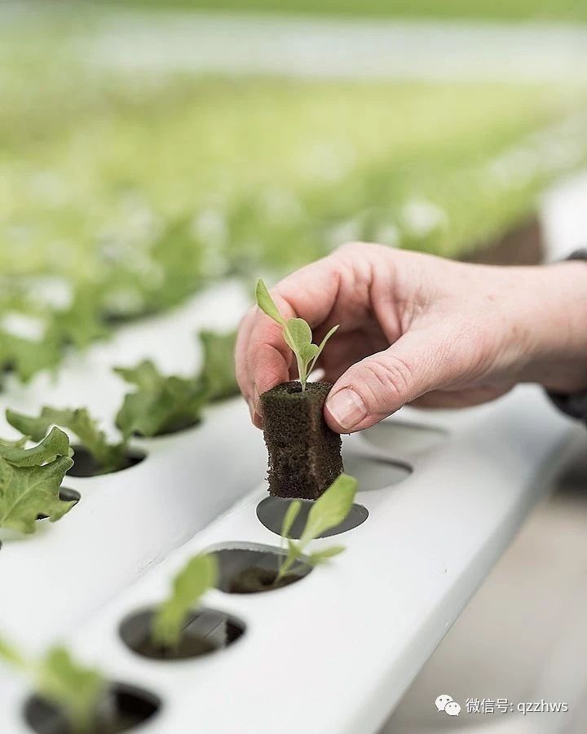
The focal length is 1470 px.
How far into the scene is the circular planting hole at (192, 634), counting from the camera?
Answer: Approx. 50.0 centimeters.
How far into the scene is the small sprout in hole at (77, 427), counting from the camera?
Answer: Approx. 62.1 centimeters.
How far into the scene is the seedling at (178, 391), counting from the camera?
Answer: Approx. 66.8 centimeters.
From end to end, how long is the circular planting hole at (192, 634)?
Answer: Approx. 4.2 centimeters.
